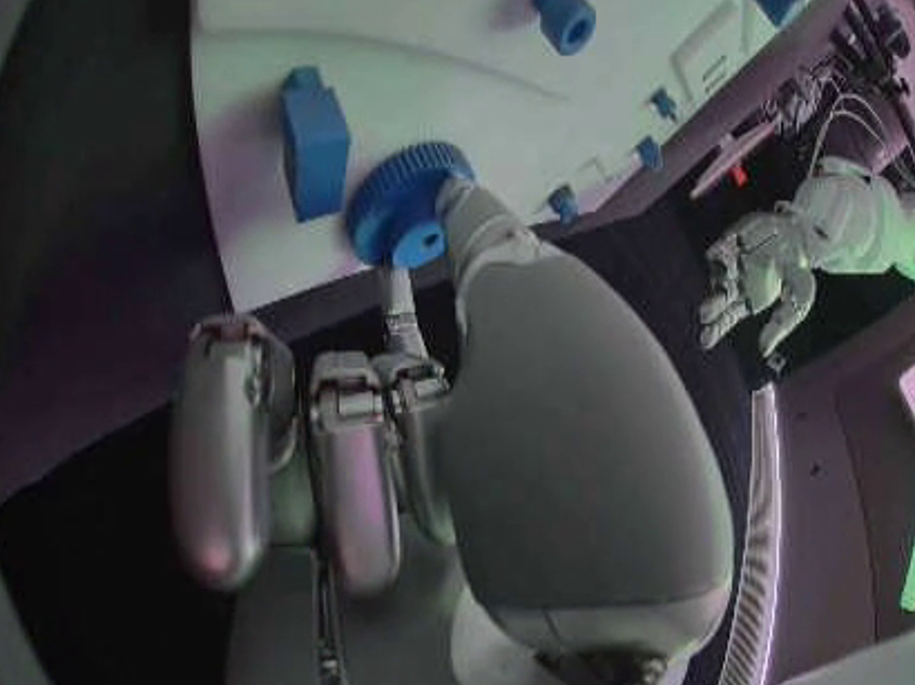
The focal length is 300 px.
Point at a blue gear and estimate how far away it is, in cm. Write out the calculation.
Position in the image: (389, 217)
Edge pixels: (381, 264), (431, 142)
Size in the image = √((431 - 381)² + (264 - 142)²) = 132 px
True size ≈ 4.9 cm
Depth = focal length × true size / size in the image = 300 × 4.9 / 132 = 11.1 cm
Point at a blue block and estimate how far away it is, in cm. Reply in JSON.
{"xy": [315, 128], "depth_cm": 5.3}
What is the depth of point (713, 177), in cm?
121.5
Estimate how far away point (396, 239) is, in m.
0.116
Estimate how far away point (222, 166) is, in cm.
5.9
